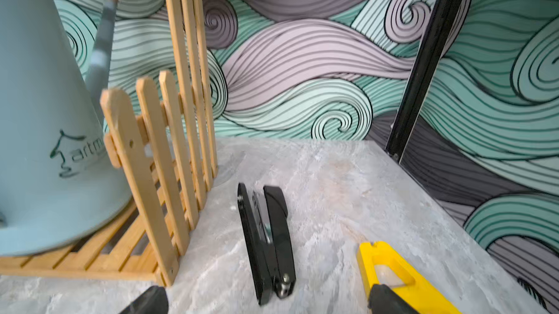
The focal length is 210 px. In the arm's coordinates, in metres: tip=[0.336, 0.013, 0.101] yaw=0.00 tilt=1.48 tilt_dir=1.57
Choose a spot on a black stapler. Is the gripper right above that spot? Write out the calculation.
Black stapler: at (263, 213)
Going straight down, the gripper lands: below the picture
Offset right in the picture ≈ -0.001 m
Offset up in the picture ≈ 0.140 m
Picture right, in the arm's axes = (cos(yaw), sin(yaw)) = (cos(0.00), sin(0.00)) = (1.000, 0.000)
Picture up, in the arm's axes = (-sin(yaw), cos(yaw)) = (0.000, 1.000)
Move = offset right * picture right + offset up * picture up = -0.001 * (1.000, 0.000) + 0.140 * (0.000, 1.000) = (-0.001, 0.140) m
Target = tip + move = (0.336, 0.013) + (-0.001, 0.140) = (0.335, 0.153) m
Distance to move = sqrt((-0.001)^2 + 0.140^2) = 0.140 m
Lined up (within 0.02 m)? 0.140 >= 0.02, so no
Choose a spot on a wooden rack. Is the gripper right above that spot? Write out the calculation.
Wooden rack: at (79, 260)
Going straight down, the gripper lands: below the picture
Offset right in the picture ≈ -0.176 m
Offset up in the picture ≈ 0.075 m
Picture right, in the arm's axes = (cos(yaw), sin(yaw)) = (cos(0.00), sin(0.00)) = (1.000, 0.000)
Picture up, in the arm's axes = (-sin(yaw), cos(yaw)) = (0.000, 1.000)
Move = offset right * picture right + offset up * picture up = -0.176 * (1.000, 0.000) + 0.075 * (0.000, 1.000) = (-0.176, 0.075) m
Target = tip + move = (0.336, 0.013) + (-0.176, 0.075) = (0.160, 0.088) m
Distance to move = sqrt((-0.176)^2 + 0.075^2) = 0.191 m
Lined up (within 0.02 m)? 0.191 >= 0.02, so no
